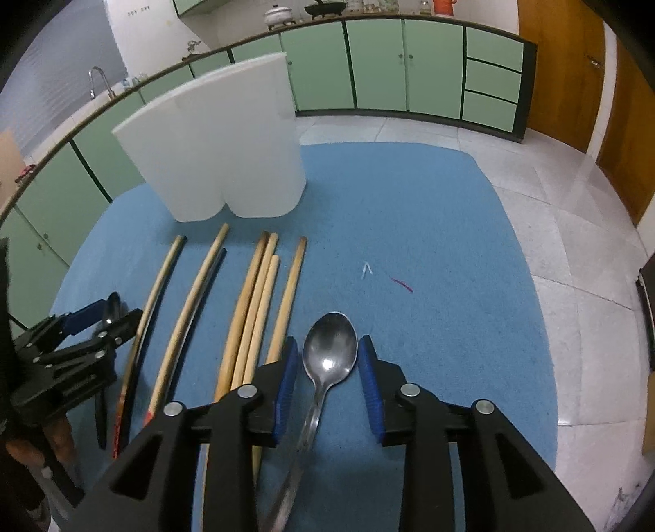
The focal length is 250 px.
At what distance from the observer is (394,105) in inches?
53.99

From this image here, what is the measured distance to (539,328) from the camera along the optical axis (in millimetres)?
115

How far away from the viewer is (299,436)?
10.8cm

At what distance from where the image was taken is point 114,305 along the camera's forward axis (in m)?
0.162

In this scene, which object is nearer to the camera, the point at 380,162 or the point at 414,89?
the point at 380,162

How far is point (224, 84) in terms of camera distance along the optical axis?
3.88 inches

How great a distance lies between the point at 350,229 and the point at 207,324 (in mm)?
121

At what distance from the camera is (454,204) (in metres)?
0.183

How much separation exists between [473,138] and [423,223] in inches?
61.91

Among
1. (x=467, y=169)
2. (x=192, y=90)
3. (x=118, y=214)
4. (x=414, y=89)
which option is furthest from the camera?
(x=414, y=89)

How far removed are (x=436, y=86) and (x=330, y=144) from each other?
4.997 ft

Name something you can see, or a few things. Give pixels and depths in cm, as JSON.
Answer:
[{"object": "chopsticks", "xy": [254, 311], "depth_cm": 15.0}, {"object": "metal spoon", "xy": [330, 354], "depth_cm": 12.6}]

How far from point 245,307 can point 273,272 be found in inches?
1.21

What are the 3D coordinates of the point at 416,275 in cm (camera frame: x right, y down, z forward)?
(5.6, -0.2, 15.1)

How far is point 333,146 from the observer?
0.857 feet

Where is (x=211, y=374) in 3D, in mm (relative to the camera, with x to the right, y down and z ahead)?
(-70, 58, 133)

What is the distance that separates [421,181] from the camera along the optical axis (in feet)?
0.669

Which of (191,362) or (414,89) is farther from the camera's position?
(414,89)
